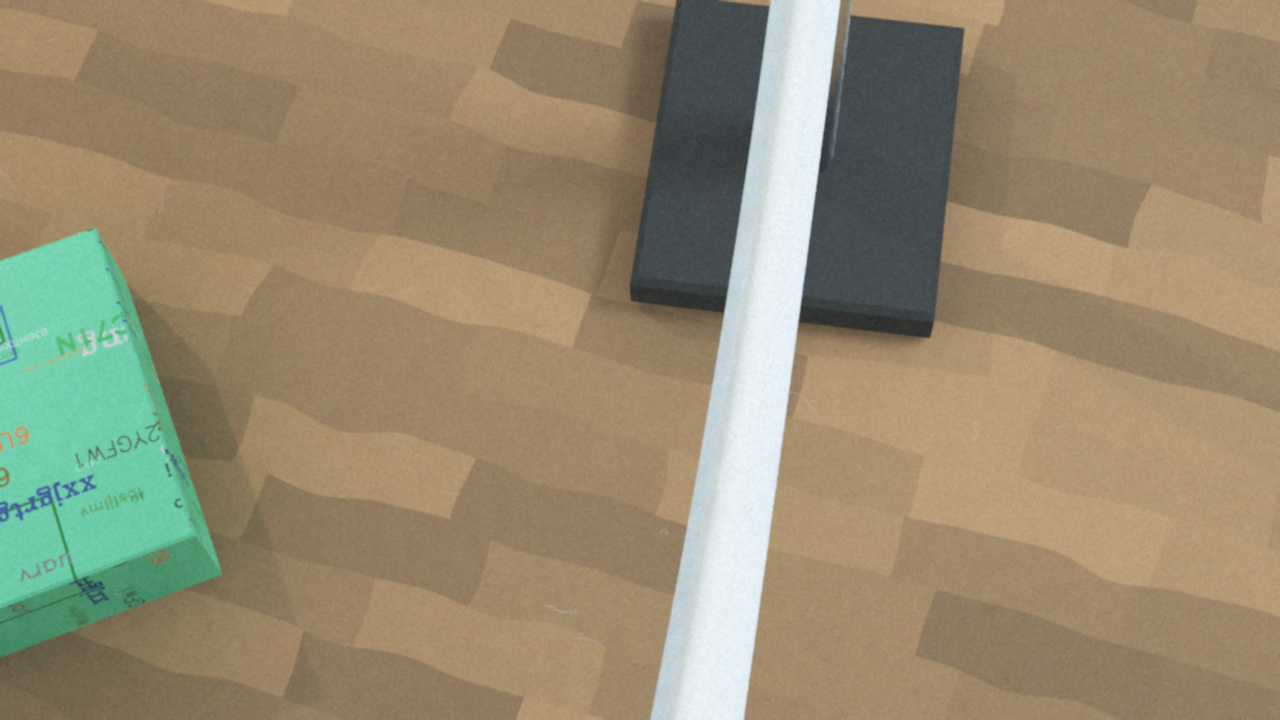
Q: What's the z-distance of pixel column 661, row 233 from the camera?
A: 0.599 meters
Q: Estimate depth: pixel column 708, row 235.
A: 0.599 meters
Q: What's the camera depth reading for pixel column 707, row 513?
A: 0.330 meters
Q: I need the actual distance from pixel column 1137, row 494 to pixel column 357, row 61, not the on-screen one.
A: 0.257 meters
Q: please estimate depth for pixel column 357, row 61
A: 0.640 meters
